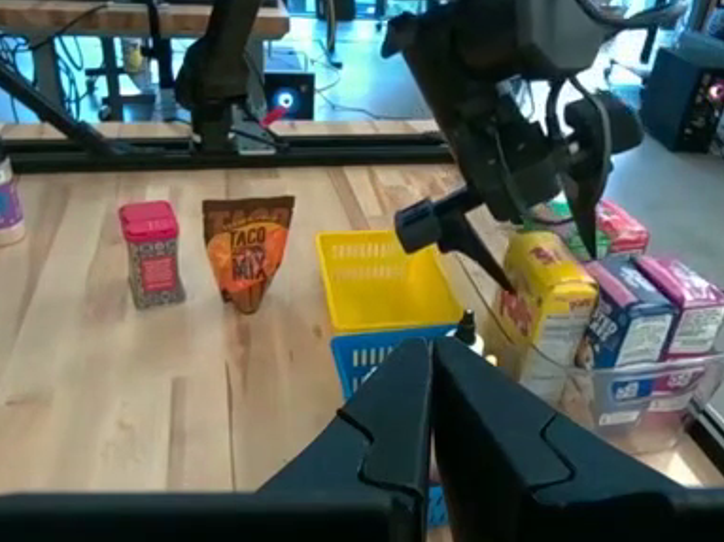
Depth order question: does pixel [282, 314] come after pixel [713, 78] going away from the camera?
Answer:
nope
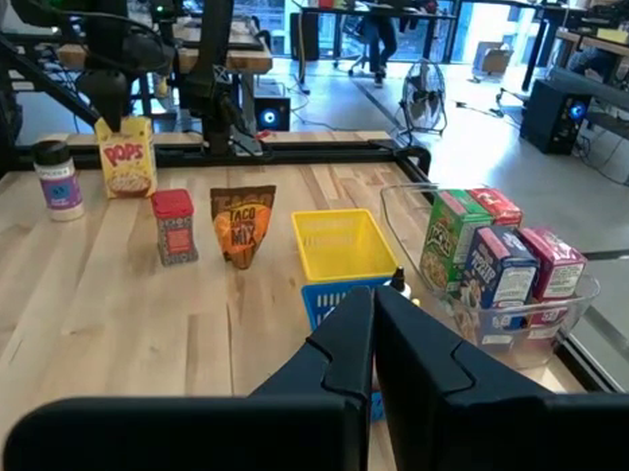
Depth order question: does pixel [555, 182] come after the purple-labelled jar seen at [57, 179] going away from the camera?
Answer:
yep
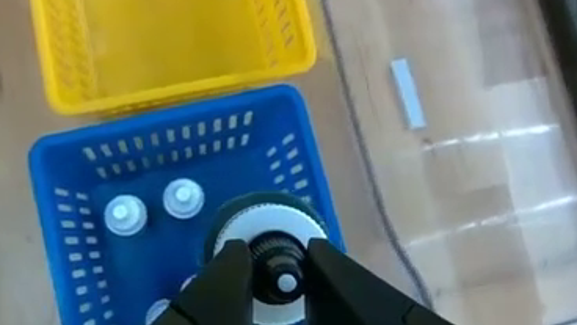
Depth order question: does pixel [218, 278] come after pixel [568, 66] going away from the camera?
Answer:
nope
